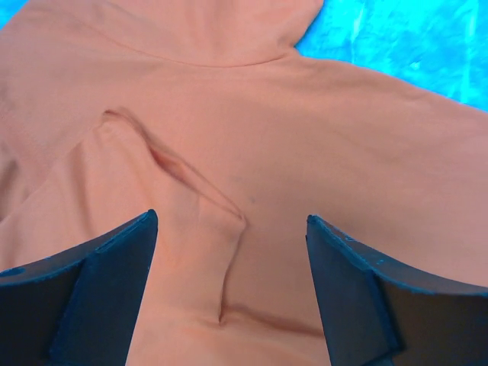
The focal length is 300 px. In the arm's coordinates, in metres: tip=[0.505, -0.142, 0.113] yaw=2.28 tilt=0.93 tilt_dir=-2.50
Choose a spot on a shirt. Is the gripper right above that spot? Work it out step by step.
Shirt: pixel (228, 175)
Where the gripper would land: (227, 211)
Offset right in the image ≈ 0.001 m
Offset up in the image ≈ 0.028 m
Image right, in the arm's axes = (cos(yaw), sin(yaw)) = (cos(2.28), sin(2.28)) = (-0.651, 0.759)
Image up, in the arm's axes = (-sin(yaw), cos(yaw)) = (-0.759, -0.651)
Move = offset right · image right + offset up · image up = 0.001 · (-0.651, 0.759) + 0.028 · (-0.759, -0.651) = (-0.022, -0.017) m
Goal = tip + move = (0.505, -0.142) + (-0.022, -0.017) = (0.483, -0.159) m
Distance to move = √((-0.022)² + (-0.017)²) = 0.028 m
Lined up (within 0.02 m)? 0.028 ≥ 0.02, so no
